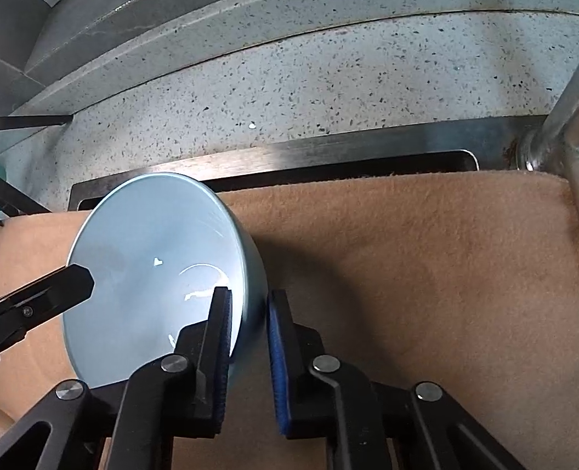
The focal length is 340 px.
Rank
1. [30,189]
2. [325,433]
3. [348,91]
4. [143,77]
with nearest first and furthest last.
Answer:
[325,433], [348,91], [143,77], [30,189]

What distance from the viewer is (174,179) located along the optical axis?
0.433 feet

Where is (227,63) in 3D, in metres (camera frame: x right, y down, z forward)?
(-0.048, -0.141, 0.250)

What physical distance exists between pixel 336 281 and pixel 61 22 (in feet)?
1.176

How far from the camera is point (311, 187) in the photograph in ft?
0.557

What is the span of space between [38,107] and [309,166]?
1.093 ft

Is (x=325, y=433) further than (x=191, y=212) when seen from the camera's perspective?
No

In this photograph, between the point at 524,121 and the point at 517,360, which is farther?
the point at 524,121

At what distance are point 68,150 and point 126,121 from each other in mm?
98

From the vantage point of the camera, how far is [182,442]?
0.165m

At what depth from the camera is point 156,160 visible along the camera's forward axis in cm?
25.7

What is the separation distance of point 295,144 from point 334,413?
17.7cm

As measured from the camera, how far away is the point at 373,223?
15.6cm

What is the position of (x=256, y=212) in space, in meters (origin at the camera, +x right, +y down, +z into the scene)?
(-0.017, -0.012, 0.178)

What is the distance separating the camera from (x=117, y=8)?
0.655 feet

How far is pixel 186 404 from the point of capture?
67 mm

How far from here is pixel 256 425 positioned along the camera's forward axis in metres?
0.154

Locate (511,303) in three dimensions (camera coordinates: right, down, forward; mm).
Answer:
(101, 32, 126)

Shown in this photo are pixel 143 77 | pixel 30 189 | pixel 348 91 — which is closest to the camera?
pixel 348 91

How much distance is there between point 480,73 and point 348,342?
0.612ft

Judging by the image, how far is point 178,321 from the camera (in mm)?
152

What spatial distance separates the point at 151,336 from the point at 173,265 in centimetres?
3.8
